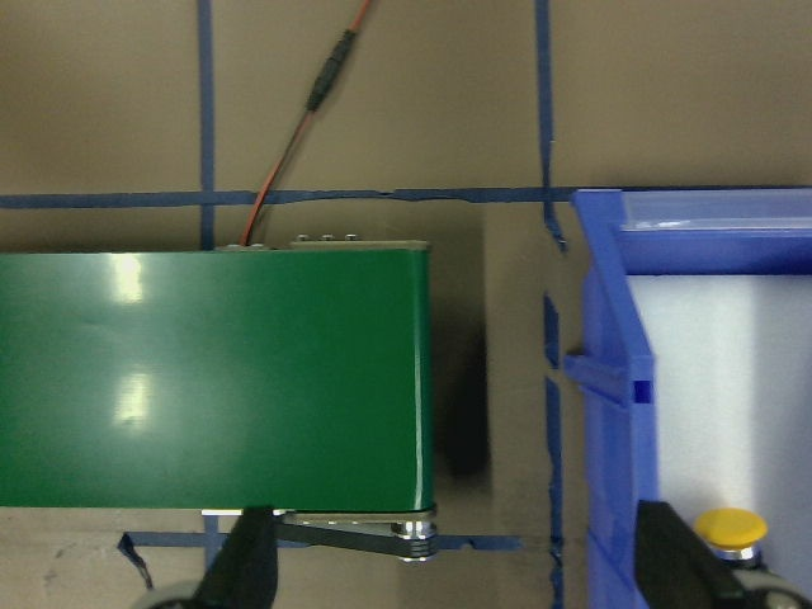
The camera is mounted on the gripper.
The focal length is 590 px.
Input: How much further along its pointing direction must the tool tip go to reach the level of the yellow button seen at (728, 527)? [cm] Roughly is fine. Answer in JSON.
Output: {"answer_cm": 19}
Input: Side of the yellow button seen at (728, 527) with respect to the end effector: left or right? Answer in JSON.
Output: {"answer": "right"}
